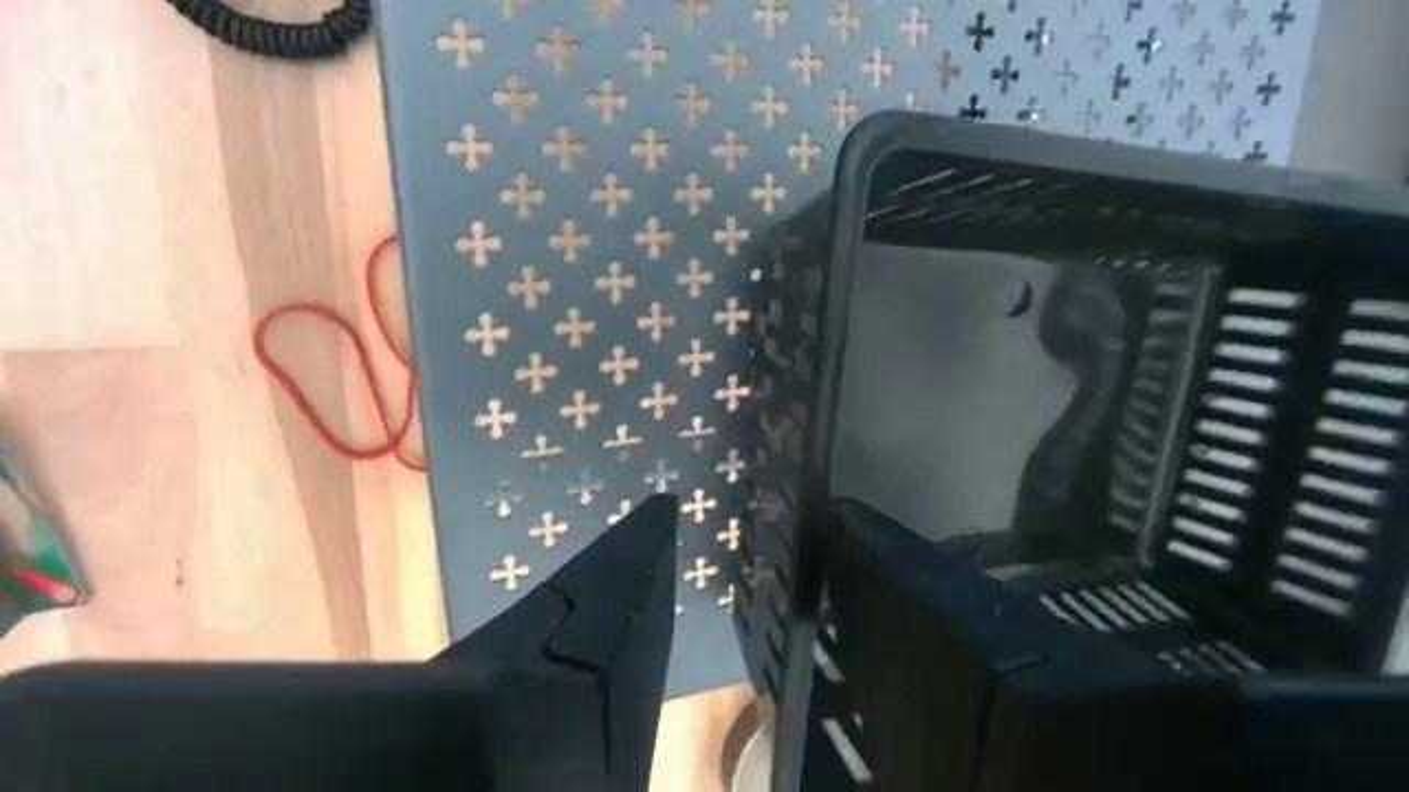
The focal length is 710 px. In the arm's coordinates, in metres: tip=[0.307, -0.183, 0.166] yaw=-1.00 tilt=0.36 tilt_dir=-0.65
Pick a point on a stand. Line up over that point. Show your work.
Stand: at (619, 289)
Where the gripper would land: (767, 521)
Offset right in the image: about -0.012 m
Offset up in the image: about 0.033 m
Image right, in the arm's axes = (cos(yaw), sin(yaw)) = (cos(-1.00), sin(-1.00)) = (0.540, -0.841)
Image up, in the arm's axes = (-sin(yaw), cos(yaw)) = (0.841, 0.540)
Move = offset right * image right + offset up * image up = -0.012 * (0.540, -0.841) + 0.033 * (0.841, 0.540) = (0.021, 0.028) m
New position = tip + move = (0.307, -0.183) + (0.021, 0.028) = (0.328, -0.155) m
Distance to move = sqrt(0.021^2 + 0.028^2) = 0.035 m
Lined up before the move (within 0.02 m)? 0.035 >= 0.02, so no
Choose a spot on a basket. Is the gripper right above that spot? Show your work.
Basket: at (1233, 443)
Where the gripper would land: (767, 521)
Offset right in the image: about 0.136 m
Offset up in the image: about -0.008 m (as if seen from straight overhead; perspective puts the point's pixel above the landing spot)
Image right, in the arm's axes = (cos(yaw), sin(yaw)) = (cos(-1.00), sin(-1.00)) = (0.540, -0.841)
Image up, in the arm's axes = (-sin(yaw), cos(yaw)) = (0.841, 0.540)
Move = offset right * image right + offset up * image up = 0.136 * (0.540, -0.841) + (-0.008) * (0.841, 0.540) = (0.067, -0.119) m
New position = tip + move = (0.307, -0.183) + (0.067, -0.119) = (0.374, -0.302) m
Distance to move = sqrt(0.067^2 + (-0.119)^2) = 0.137 m
Lined up (within 0.02 m)? 0.137 >= 0.02, so no
